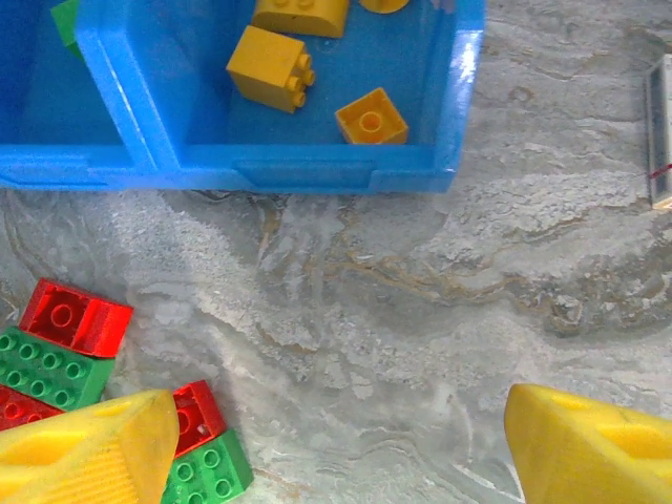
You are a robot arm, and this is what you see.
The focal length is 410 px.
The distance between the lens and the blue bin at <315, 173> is 21.6 cm.
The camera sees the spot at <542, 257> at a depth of 24.1 cm.
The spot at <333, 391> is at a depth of 23.9 cm.
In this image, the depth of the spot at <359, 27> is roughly 27.7 cm.
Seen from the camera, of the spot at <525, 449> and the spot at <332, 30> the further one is the spot at <332, 30>.
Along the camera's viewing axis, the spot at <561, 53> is 26.3 cm out.
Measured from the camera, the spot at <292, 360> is 24.4 cm away.
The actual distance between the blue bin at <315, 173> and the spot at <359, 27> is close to 13.0 cm.
